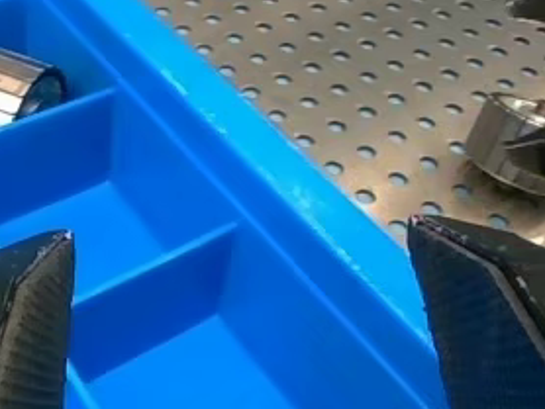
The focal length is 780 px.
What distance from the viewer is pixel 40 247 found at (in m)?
0.093

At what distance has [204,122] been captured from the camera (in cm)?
18.4

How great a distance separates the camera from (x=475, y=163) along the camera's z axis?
0.293m

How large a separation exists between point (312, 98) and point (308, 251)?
15.5cm

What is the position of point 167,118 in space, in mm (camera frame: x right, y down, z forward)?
(-27, -22, 196)

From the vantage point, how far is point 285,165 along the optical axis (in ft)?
0.582

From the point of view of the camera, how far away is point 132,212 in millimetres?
229

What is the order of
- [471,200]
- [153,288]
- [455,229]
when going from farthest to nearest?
[471,200] > [153,288] > [455,229]

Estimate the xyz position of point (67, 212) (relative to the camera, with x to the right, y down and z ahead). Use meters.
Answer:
(-0.061, 0.003, 0.223)

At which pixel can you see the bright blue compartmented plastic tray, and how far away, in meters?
(189, 179), 0.197 meters

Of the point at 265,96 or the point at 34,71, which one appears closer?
the point at 34,71

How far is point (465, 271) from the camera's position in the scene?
0.091 m

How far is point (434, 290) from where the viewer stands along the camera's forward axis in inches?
4.02

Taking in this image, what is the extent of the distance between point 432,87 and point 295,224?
18.0 centimetres

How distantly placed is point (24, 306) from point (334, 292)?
9.7 centimetres

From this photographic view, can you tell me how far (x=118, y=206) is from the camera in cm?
23.0

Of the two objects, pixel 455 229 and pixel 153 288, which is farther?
pixel 153 288

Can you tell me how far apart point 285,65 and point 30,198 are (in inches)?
5.71
